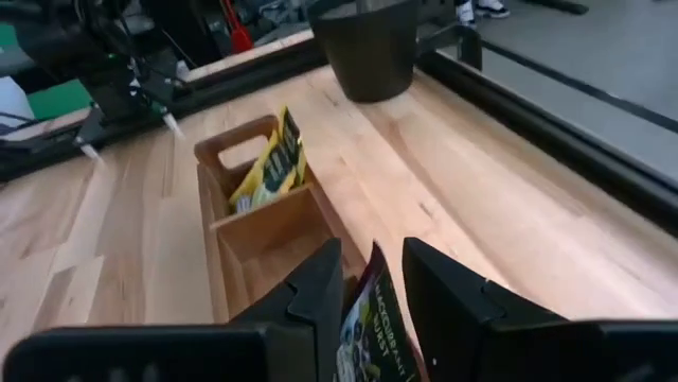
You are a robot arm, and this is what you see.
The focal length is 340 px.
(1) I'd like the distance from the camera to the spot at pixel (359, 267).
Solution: It's about 6.7 inches away.
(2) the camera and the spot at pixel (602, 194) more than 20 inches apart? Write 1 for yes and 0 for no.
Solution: 0
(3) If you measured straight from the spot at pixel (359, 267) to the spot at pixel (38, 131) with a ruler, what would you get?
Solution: About 25.9 inches apart.
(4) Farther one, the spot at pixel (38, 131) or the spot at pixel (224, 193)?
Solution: That would be the spot at pixel (38, 131).
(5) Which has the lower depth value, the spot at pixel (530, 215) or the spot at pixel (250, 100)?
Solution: The spot at pixel (530, 215) sits closer.
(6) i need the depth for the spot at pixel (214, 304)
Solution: About 6.9 inches from the camera.
